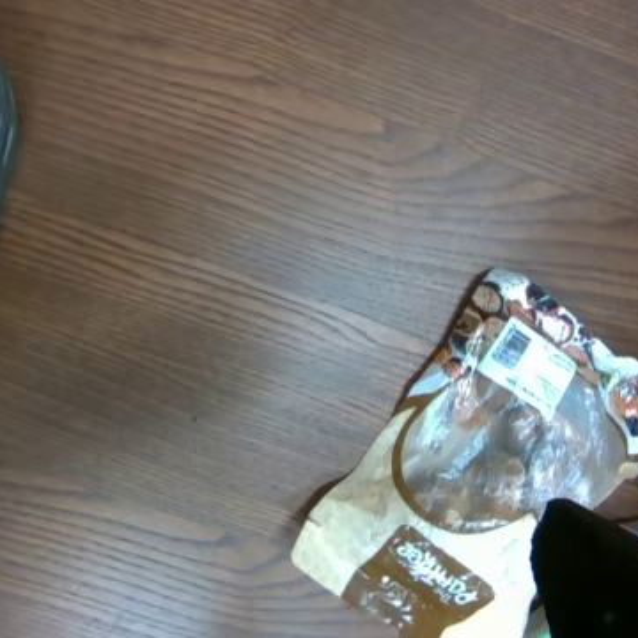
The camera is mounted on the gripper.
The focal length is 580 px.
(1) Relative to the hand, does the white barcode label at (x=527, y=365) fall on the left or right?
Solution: right
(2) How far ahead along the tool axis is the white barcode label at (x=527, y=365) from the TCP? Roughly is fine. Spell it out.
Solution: twenty-three centimetres
